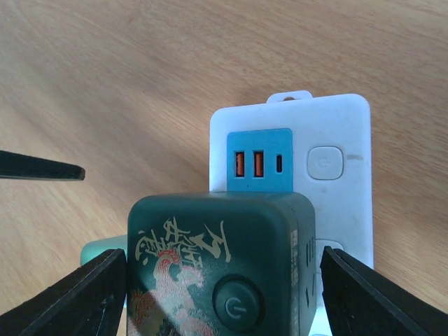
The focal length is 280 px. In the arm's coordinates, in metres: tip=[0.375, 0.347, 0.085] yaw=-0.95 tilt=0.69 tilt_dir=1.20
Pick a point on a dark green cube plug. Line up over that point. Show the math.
Dark green cube plug: pixel (218, 239)
Where the gripper would land: (223, 263)
Offset right in the picture: about 0.007 m
Offset up in the picture: about 0.011 m
Picture right, in the arm's axes = (cos(yaw), sin(yaw)) = (cos(-0.95), sin(-0.95)) = (0.582, -0.813)
Picture up, in the arm's axes = (-sin(yaw), cos(yaw)) = (0.813, 0.582)
Move = offset right * picture right + offset up * picture up = 0.007 * (0.582, -0.813) + 0.011 * (0.813, 0.582) = (0.013, 0.001) m
New position = tip + move = (0.375, 0.347) + (0.013, 0.001) = (0.388, 0.348) m
Length of the move = sqrt(0.013^2 + 0.001^2) = 0.013 m
Lined up before the move (within 0.02 m)? 0.013 < 0.02, so yes
